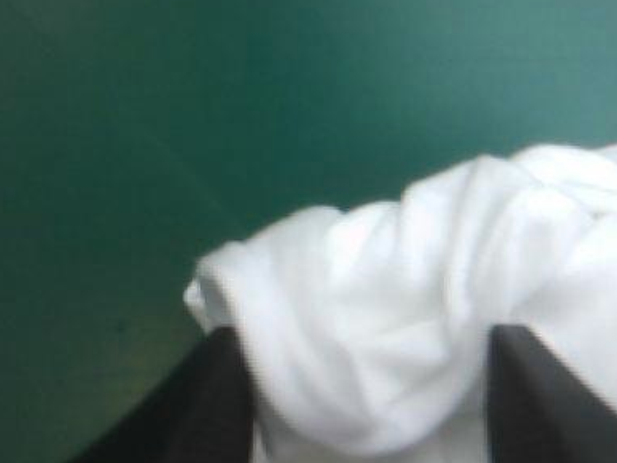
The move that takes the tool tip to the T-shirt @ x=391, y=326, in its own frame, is 0.2 cm right, 0.4 cm up and 0.9 cm forward.
